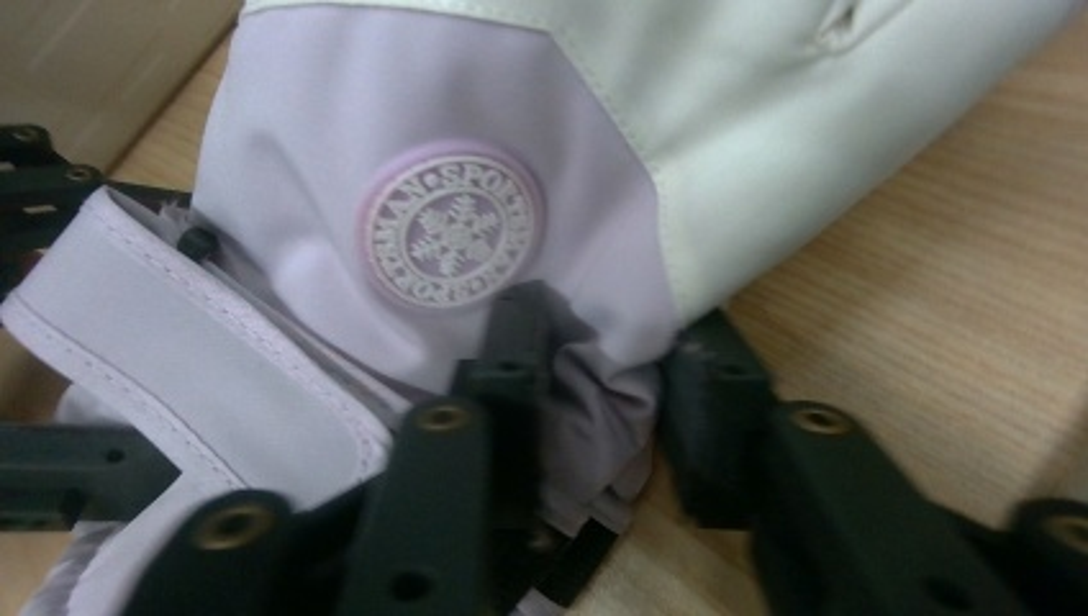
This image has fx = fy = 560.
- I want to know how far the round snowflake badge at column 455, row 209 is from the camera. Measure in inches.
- The depth is 3.6 inches.
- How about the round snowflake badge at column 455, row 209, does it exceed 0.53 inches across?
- yes
